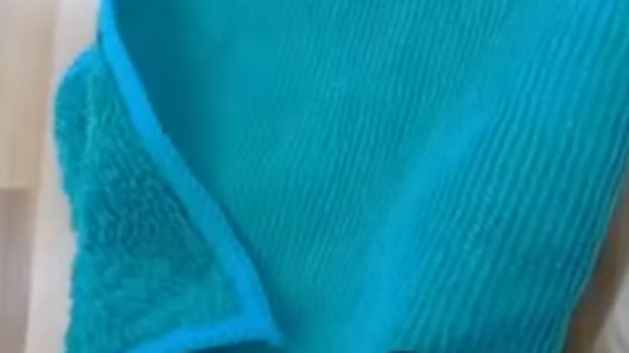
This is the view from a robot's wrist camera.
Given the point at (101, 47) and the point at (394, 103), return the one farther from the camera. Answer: The point at (101, 47).
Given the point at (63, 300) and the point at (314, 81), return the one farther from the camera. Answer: The point at (63, 300).
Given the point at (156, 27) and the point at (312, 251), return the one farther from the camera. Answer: The point at (156, 27).
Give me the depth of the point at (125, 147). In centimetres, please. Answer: 15.8 cm.
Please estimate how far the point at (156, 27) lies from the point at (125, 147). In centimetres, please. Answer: 3.2 cm.
